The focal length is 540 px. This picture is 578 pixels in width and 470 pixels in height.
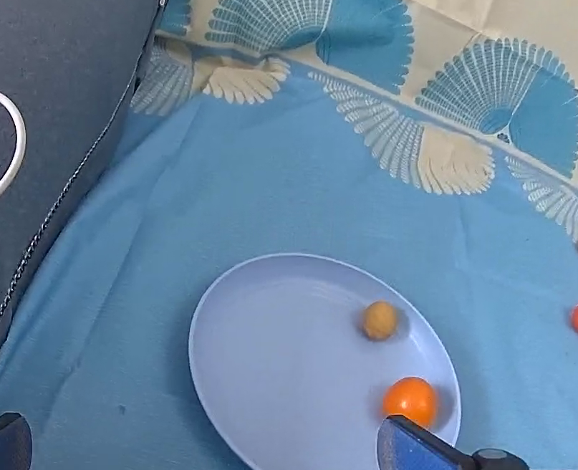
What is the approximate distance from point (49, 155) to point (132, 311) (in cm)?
11.8

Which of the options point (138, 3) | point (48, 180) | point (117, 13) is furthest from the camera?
point (138, 3)

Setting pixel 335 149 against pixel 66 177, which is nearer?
pixel 66 177

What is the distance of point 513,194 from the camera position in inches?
25.11

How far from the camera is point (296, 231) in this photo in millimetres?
455

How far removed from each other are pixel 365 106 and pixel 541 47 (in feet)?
0.909

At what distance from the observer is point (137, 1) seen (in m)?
0.473

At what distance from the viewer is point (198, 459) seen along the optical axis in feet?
0.923

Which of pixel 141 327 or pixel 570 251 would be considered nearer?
pixel 141 327

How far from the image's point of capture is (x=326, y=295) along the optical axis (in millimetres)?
399

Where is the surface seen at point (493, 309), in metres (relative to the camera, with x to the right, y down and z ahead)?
(0.193, 0.065, 0.473)

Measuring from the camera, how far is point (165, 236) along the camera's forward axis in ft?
1.322

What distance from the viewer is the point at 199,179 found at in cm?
45.7

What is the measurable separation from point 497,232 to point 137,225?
38.6 cm

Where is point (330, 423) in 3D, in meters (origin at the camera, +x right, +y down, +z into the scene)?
(0.029, 0.119, 0.325)

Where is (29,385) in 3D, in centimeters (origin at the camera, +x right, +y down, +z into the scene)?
(-15.1, 8.7, 27.7)

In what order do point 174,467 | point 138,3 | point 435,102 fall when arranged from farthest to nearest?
1. point 435,102
2. point 138,3
3. point 174,467

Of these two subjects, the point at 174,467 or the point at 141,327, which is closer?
the point at 174,467

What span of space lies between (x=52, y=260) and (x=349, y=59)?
1.466ft

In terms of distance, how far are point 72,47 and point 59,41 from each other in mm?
14

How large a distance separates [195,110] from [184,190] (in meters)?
0.112

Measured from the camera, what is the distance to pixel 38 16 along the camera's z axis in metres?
0.319

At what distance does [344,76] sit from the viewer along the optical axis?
636 mm
